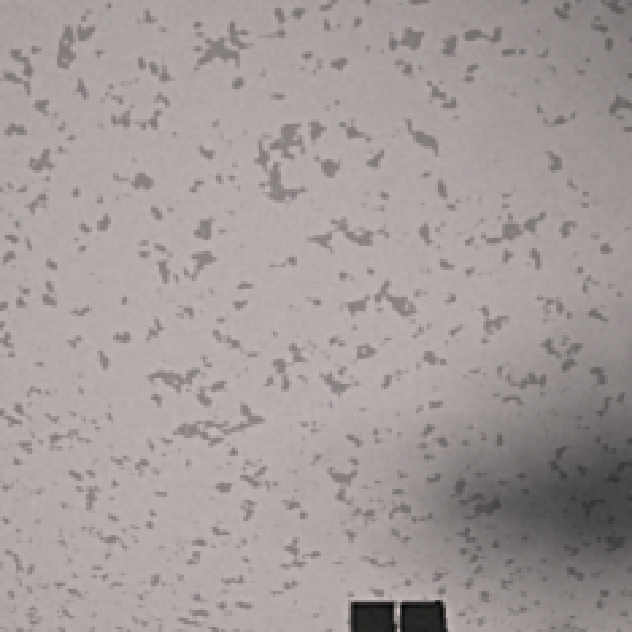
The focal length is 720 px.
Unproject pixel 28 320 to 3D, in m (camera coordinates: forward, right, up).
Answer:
(0.152, -0.064, 0.000)

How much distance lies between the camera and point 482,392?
0.514ft

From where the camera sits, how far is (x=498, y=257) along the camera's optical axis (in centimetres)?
14.1

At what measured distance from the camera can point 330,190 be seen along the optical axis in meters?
0.136

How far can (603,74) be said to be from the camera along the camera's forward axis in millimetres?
122

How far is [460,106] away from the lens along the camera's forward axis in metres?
0.127

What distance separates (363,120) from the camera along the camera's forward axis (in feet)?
0.424

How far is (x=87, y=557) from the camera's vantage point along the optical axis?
0.188 meters

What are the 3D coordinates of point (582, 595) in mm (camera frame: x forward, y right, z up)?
(189, 78, -81)

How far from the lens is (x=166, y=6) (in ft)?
0.395

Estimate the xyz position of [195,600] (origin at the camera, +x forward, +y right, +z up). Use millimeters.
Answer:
(195, -35, -82)

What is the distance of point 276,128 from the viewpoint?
0.131m
